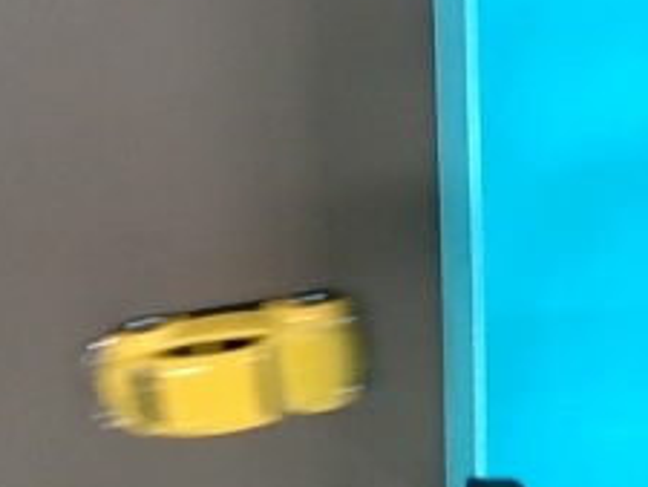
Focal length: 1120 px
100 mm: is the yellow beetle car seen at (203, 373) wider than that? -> No.
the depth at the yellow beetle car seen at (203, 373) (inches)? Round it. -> Roughly 17 in.
